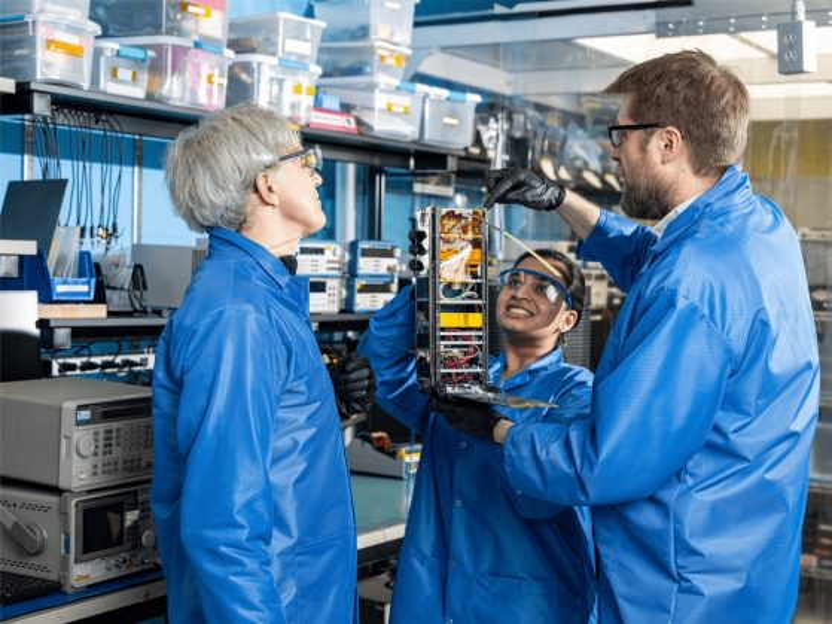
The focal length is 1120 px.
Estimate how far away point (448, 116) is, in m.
4.605
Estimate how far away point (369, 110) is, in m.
4.363
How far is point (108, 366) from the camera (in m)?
3.744
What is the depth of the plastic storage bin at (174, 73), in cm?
357.0
